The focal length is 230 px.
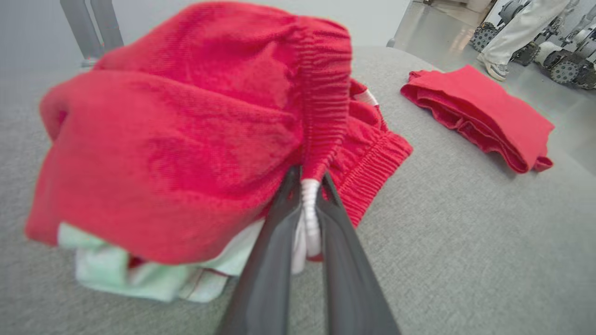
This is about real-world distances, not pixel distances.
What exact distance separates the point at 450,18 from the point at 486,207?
4.06m

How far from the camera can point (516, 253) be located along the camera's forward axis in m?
0.17

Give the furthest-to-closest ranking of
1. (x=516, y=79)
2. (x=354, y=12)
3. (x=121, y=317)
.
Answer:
(x=516, y=79), (x=354, y=12), (x=121, y=317)

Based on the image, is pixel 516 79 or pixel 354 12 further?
pixel 516 79

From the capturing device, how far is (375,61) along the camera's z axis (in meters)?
0.37

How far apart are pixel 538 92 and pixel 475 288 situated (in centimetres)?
272.4

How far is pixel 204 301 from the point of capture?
0.328ft

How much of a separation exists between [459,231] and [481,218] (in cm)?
3.2

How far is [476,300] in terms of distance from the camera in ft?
0.43

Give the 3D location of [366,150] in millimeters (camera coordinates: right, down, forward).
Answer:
(48, -7, 161)

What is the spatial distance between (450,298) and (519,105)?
0.34 meters

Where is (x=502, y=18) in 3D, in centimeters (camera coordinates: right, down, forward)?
(205.8, -142.4, 217.6)

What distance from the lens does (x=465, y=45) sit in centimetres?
238.3

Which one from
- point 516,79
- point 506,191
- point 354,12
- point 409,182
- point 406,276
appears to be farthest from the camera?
point 516,79

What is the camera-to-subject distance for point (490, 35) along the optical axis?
2149mm

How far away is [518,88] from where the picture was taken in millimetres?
1839

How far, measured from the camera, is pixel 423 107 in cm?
27.9

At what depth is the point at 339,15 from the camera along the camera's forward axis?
0.72m

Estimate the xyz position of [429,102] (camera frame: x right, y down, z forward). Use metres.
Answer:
(0.156, -0.069, 0.269)

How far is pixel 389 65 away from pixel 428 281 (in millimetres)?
333

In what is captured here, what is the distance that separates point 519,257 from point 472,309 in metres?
0.07

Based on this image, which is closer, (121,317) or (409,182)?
(121,317)

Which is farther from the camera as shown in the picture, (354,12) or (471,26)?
(471,26)
